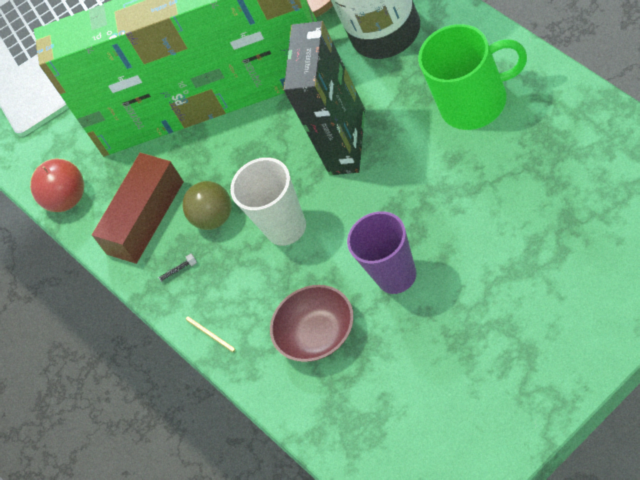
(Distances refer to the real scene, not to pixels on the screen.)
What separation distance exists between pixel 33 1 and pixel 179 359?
0.732 meters

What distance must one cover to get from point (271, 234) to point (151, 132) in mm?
247

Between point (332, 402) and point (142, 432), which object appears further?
point (142, 432)

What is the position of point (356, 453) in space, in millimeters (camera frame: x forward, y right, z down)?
(1983, 38, 224)

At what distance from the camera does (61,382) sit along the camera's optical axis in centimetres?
302.2

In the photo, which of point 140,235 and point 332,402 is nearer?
point 332,402

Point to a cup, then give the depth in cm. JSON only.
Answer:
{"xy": [383, 251], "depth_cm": 208.0}

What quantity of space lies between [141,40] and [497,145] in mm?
421

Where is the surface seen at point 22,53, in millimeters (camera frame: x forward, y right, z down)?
(2420, -381, -239)

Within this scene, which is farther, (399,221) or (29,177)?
(29,177)

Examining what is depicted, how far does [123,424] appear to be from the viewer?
294.4 cm

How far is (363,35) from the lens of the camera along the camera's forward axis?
2.219 metres

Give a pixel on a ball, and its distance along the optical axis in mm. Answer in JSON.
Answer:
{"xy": [207, 205], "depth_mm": 2151}

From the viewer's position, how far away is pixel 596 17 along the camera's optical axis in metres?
3.083

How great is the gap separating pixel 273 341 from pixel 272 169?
0.198 m

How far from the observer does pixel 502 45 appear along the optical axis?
6.908ft

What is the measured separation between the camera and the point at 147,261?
7.217ft

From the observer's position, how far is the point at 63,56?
2.147m

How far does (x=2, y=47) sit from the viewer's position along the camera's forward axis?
7.998 feet
